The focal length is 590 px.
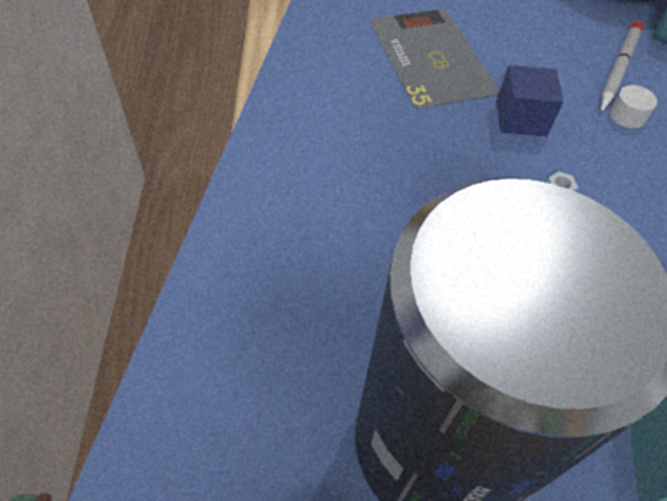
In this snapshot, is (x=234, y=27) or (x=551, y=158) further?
(x=234, y=27)

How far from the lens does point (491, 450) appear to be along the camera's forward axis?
13.0 cm

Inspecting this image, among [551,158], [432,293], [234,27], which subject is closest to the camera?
[432,293]

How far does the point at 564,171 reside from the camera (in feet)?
1.03

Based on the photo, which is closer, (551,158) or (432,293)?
(432,293)

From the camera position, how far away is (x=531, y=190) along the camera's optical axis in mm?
145

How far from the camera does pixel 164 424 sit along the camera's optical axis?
232mm

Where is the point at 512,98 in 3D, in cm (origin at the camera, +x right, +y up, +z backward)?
(9.4, 7.9, -30.8)

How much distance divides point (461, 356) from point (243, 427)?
0.14m

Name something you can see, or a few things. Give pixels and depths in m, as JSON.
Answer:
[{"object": "pen", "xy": [621, 63], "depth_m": 0.356}, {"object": "nut", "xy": [563, 181], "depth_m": 0.306}, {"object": "card", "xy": [432, 58], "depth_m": 0.362}, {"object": "cap", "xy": [633, 106], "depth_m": 0.325}, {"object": "can", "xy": [509, 350], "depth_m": 0.121}, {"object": "block", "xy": [528, 101], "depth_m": 0.308}]

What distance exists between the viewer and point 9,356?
761 millimetres

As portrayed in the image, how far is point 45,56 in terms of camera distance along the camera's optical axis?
2.721ft

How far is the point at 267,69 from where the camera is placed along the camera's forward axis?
351mm

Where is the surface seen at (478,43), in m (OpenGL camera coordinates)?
(0.092, 0.131, -0.373)

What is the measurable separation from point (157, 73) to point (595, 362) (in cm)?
157.6

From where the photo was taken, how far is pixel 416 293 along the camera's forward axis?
12.8 centimetres

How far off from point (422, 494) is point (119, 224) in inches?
43.24

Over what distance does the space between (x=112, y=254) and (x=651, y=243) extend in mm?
1025
